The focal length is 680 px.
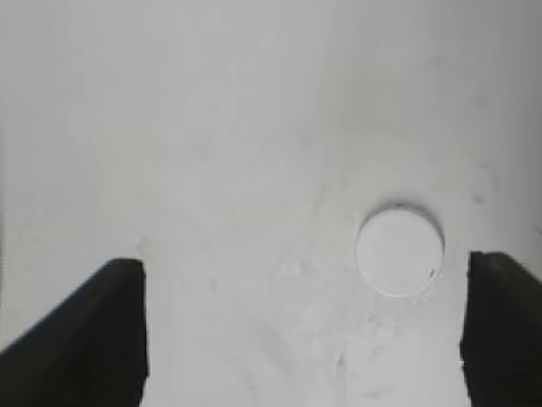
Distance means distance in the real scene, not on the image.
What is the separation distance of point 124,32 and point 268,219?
11.1 centimetres

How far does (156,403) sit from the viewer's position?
1.103ft

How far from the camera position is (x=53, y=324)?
0.096m

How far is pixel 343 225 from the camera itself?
308 mm

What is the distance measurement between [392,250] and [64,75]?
0.575 ft

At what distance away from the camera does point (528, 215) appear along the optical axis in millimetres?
289

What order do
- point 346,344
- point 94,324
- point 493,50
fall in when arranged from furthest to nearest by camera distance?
point 346,344 → point 493,50 → point 94,324

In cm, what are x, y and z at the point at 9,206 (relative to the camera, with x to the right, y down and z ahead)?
(-12.8, 0.1, 34.5)

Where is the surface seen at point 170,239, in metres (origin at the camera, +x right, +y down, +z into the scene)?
(-0.047, 0.017, 0.328)

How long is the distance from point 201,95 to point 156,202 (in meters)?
0.055

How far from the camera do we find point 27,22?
33.4cm

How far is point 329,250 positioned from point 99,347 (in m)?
0.217

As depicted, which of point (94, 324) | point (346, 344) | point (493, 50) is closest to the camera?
point (94, 324)

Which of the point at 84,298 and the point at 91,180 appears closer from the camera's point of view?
the point at 84,298

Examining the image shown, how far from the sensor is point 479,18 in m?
0.285

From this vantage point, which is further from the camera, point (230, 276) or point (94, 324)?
point (230, 276)

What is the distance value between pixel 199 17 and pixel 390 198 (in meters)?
0.121

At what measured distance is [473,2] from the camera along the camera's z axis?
0.285m

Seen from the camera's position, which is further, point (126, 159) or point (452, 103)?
point (126, 159)

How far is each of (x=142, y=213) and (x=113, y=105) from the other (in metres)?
0.053

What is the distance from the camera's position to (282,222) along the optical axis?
1.031ft

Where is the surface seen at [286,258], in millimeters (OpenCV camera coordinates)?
(7, 25, 315)

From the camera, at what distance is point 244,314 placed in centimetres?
32.2
